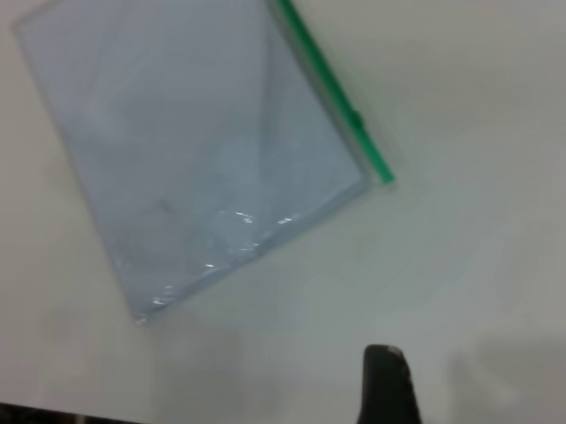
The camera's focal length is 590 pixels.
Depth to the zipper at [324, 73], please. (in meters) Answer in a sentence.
From the viewpoint of this photo, the zipper at [324, 73] is 0.479 m away.
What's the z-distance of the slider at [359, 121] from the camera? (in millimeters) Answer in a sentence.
Measured from the camera, the slider at [359, 121] is 459 mm away.
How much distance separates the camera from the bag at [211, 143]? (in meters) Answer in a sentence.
The bag at [211, 143] appears at a camera distance of 0.488 m.
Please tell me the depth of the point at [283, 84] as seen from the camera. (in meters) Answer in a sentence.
The point at [283, 84] sits 0.485 m from the camera.
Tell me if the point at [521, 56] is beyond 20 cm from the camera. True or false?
true
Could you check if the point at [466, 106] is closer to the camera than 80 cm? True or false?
true
